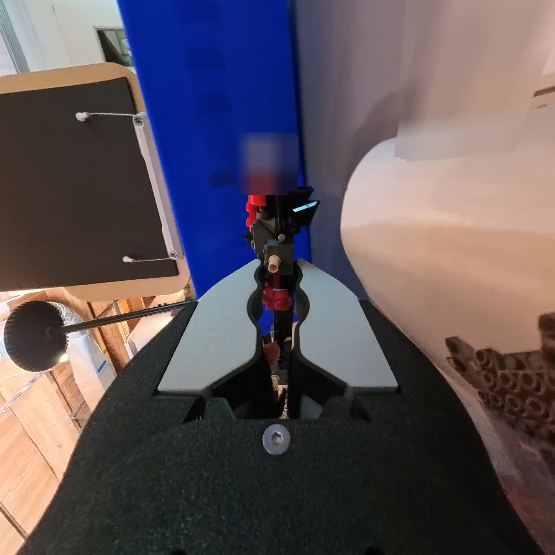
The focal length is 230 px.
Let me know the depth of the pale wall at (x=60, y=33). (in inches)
Seen from the camera, the pale wall at (x=60, y=33) lies at a depth of 123.3 inches.
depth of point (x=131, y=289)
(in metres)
Along the camera's viewing axis, point (x=131, y=289) is 0.423 metres out.
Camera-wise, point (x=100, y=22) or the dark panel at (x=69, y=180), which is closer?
Between point (x=100, y=22) and the dark panel at (x=69, y=180), the one more in the foreground is the dark panel at (x=69, y=180).
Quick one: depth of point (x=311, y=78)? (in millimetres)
The camera is separated from point (x=311, y=78) by 154 millimetres.
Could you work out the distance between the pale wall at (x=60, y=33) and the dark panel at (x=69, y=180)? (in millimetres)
The distance separating the pale wall at (x=60, y=33) and the dark panel at (x=69, y=180) is roughly 4929 millimetres.
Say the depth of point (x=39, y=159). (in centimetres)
Point (x=39, y=159) is at a depth of 35.2 centimetres.
